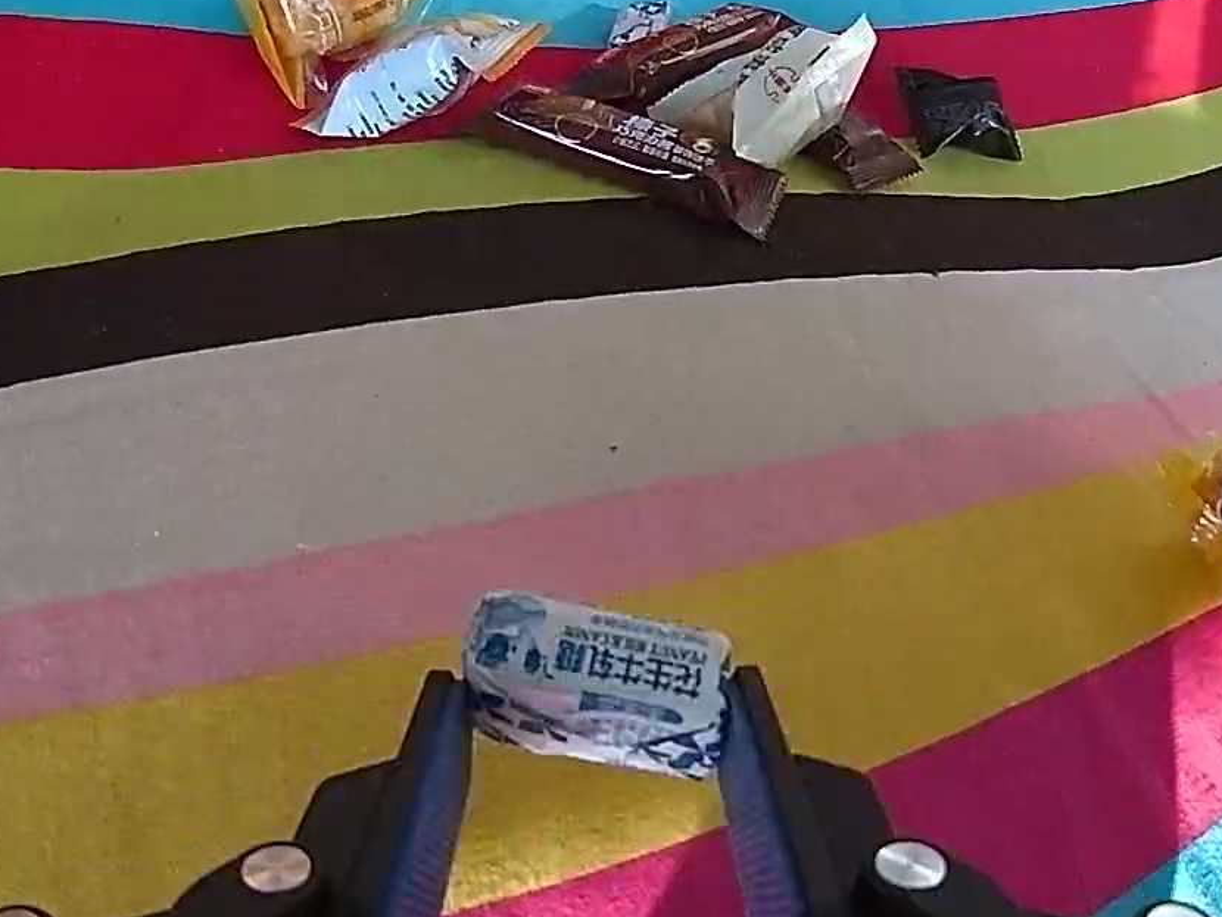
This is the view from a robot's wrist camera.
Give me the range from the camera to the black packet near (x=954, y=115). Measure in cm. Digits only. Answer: 31.3
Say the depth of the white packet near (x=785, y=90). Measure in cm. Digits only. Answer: 24.7
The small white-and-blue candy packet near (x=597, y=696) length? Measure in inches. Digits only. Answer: 1.3
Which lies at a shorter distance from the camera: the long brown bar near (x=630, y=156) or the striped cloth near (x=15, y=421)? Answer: striped cloth
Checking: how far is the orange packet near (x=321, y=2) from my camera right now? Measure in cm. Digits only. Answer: 24.9
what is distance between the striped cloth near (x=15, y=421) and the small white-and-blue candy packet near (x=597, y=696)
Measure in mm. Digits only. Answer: 139
